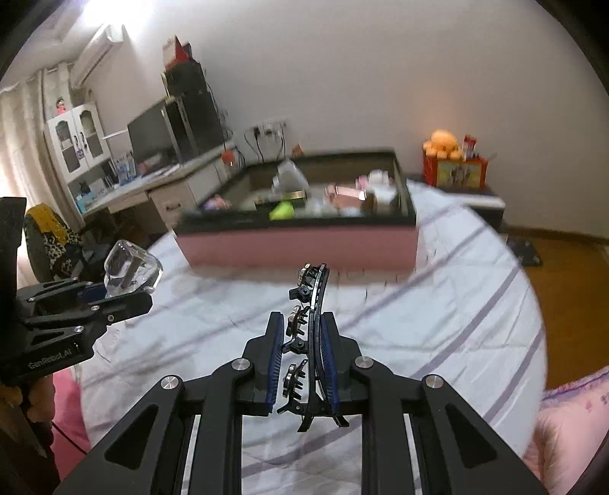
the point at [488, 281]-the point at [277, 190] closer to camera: The point at [488, 281]
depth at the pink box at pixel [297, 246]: 22.2 centimeters
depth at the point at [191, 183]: 97.4 centimeters
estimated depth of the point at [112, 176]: 166.3 centimeters
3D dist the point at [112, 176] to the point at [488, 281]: 266.0 centimeters
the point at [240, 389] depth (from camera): 6.8 centimeters
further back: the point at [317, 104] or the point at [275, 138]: The point at [275, 138]
